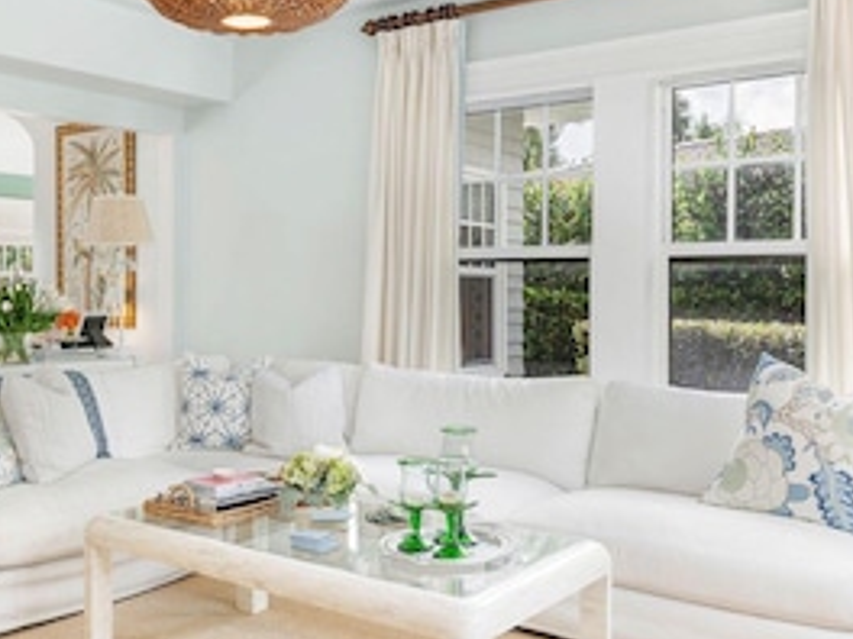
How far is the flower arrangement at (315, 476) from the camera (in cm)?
304.9
